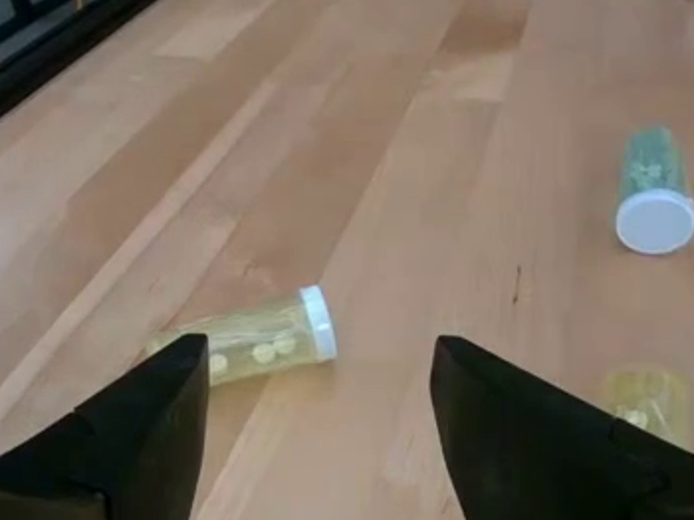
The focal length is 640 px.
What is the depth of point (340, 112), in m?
0.37
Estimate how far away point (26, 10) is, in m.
2.88
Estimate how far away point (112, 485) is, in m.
0.06
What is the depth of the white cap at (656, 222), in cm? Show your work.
Physical size ≈ 2.6 cm
Edges: (656, 189), (656, 253)
Size in the image = 253 − 189 = 64 px
Distance from the camera = focal length × physical size ÷ size in the image = 640 × 2.6 ÷ 64 = 26.0 cm
